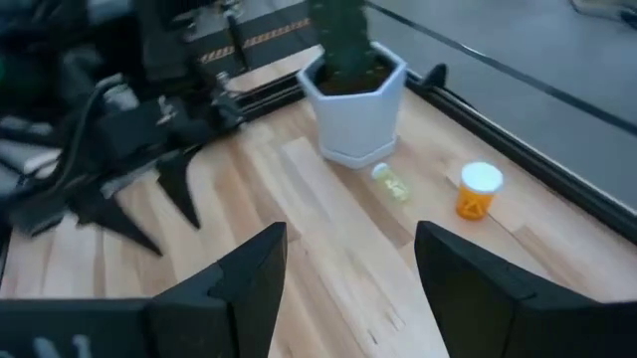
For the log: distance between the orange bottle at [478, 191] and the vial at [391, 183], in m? 0.129 m
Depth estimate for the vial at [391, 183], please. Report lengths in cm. 47.3 cm
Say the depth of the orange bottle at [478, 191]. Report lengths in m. 0.370 m
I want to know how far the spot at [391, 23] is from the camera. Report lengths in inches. 112.4 in
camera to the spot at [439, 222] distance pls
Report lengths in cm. 42.3 cm
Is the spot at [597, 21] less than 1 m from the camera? Nope
